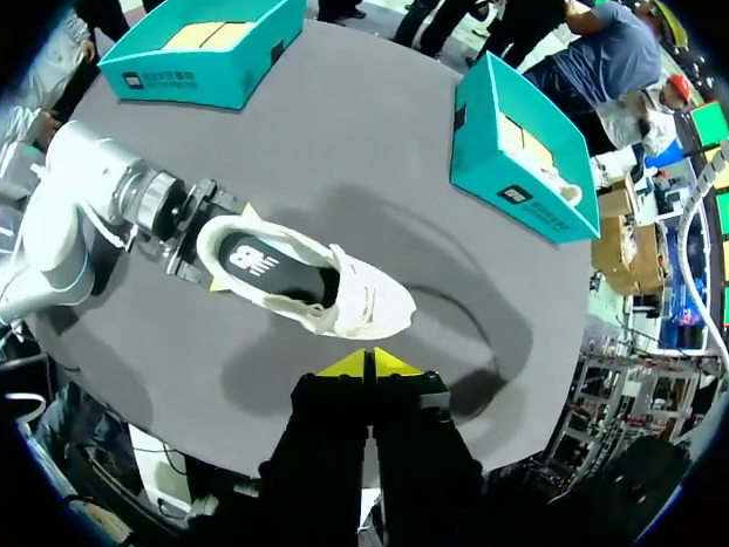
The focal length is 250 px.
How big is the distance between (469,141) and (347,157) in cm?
21.9

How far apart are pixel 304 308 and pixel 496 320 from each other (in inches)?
14.27

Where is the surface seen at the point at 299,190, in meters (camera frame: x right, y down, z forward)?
(-0.098, -0.123, 0.348)

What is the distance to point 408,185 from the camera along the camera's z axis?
39.4 cm

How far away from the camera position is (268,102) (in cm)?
33.5

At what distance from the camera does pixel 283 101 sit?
342 millimetres

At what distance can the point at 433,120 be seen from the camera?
41.7 centimetres

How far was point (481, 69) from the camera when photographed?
0.333 m

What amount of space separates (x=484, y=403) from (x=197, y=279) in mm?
550

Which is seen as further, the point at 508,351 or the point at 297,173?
the point at 508,351

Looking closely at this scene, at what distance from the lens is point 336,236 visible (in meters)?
0.361

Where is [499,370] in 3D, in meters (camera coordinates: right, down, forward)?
(0.279, 0.207, 0.434)

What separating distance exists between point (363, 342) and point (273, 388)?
0.155 m

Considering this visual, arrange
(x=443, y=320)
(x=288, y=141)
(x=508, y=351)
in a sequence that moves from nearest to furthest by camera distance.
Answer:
(x=288, y=141) < (x=443, y=320) < (x=508, y=351)

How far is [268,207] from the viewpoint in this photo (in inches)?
13.20

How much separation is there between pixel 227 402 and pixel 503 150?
0.555m

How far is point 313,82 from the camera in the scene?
35.7cm

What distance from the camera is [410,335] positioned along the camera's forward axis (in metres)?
0.384

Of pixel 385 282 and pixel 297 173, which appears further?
pixel 297 173

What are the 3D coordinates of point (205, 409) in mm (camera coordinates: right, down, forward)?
(-252, 220, 292)

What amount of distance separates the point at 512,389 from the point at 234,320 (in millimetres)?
568

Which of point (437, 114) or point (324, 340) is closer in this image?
point (324, 340)

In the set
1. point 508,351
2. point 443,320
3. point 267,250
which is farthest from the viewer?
point 508,351
